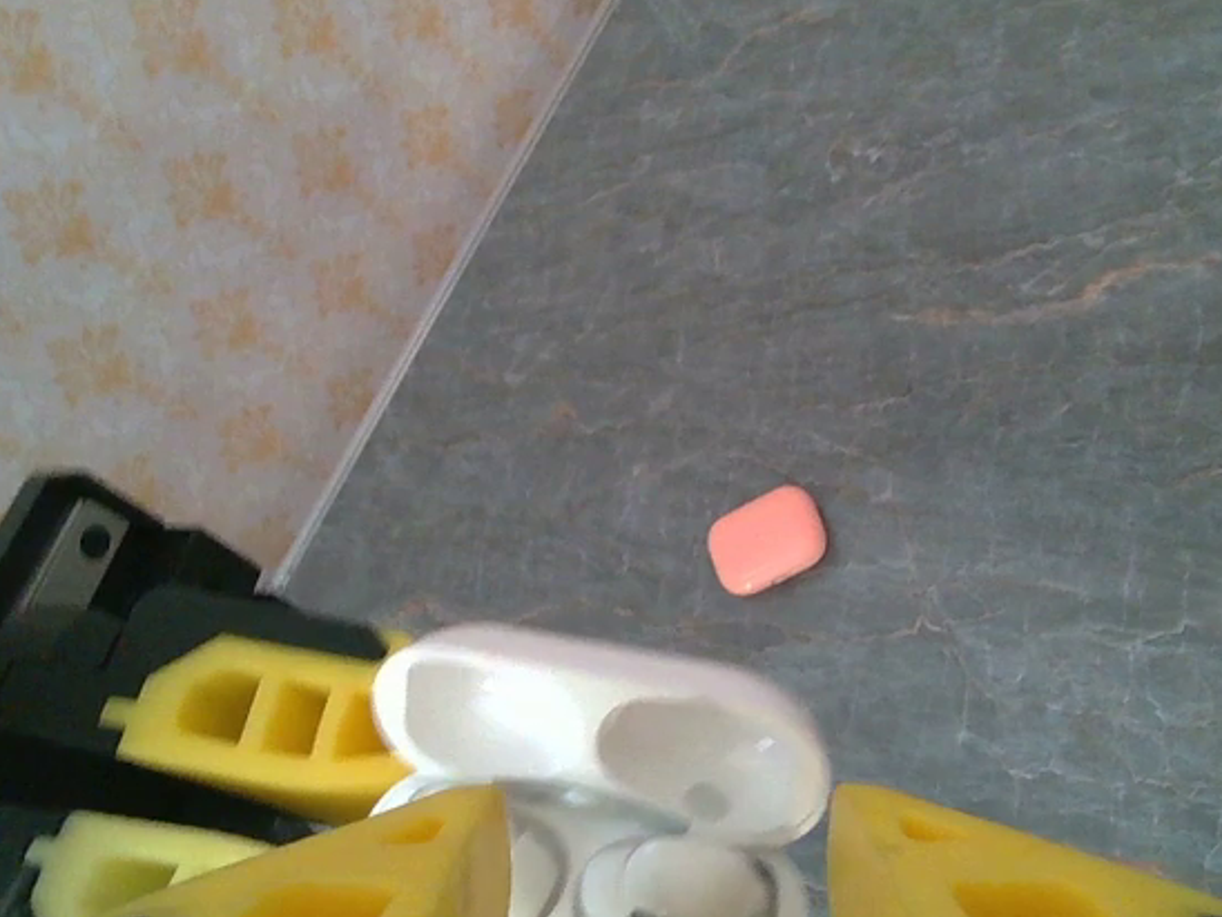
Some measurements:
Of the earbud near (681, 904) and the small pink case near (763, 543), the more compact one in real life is the earbud.
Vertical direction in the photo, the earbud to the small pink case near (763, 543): up.
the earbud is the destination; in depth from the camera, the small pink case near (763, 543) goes closer
